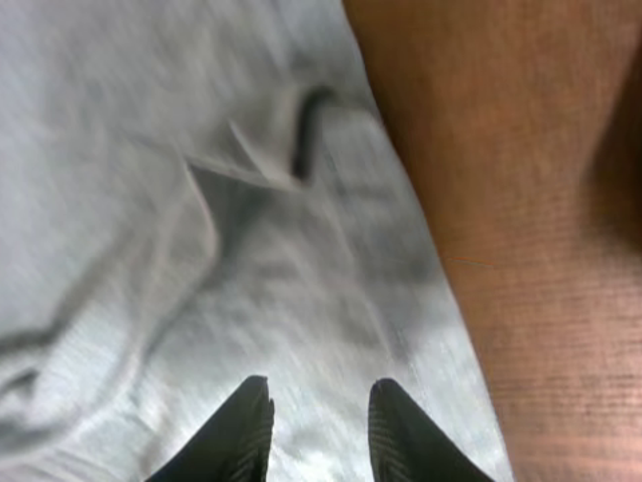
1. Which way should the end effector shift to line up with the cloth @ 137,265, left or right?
Left, that's it.
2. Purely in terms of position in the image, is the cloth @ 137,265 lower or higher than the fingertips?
The cloth @ 137,265 is higher in the image.
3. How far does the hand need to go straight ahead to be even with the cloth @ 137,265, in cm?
Still 5.7 cm.
